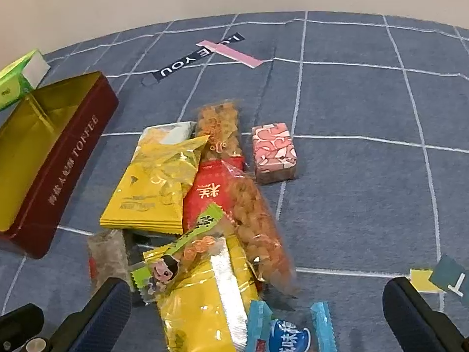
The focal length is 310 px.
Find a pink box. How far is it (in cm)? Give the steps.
Position in the image: (275, 152)
Opposite edges: (252, 156), (295, 150)
Apparent span = √((295 − 252)² + (156 − 150)²) = 43 px
Actual span ≈ 3.4 cm
Depth = focal length × actual span / apparent span = 310 × 3.4 / 43 = 24.5 cm
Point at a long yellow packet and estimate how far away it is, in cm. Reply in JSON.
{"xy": [205, 316], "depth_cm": 17.5}
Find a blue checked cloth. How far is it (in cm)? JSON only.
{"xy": [407, 178], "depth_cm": 23.2}
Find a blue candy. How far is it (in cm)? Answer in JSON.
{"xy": [289, 343], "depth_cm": 15.4}
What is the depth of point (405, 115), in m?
0.27
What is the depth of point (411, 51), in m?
0.33
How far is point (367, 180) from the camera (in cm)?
23.6
